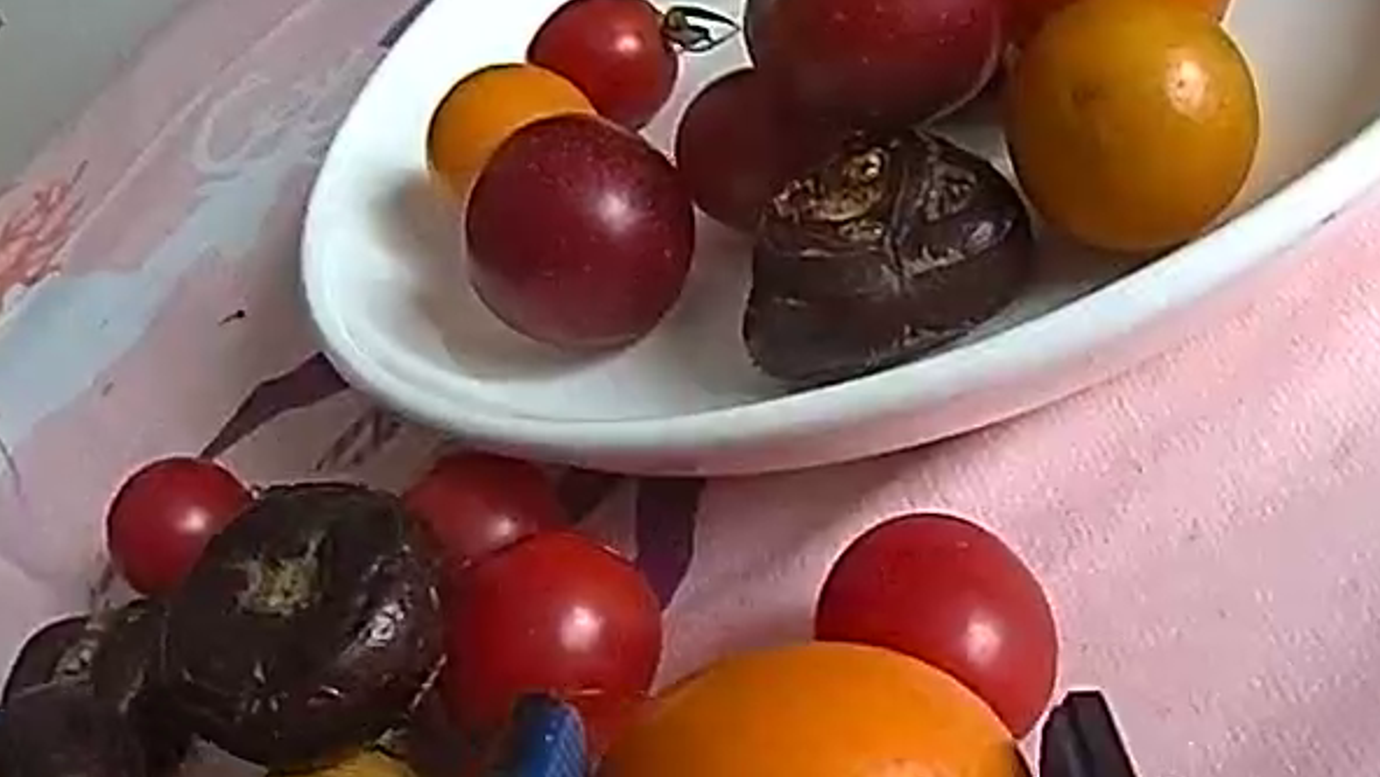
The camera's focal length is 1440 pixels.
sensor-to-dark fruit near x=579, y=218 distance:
9 inches.
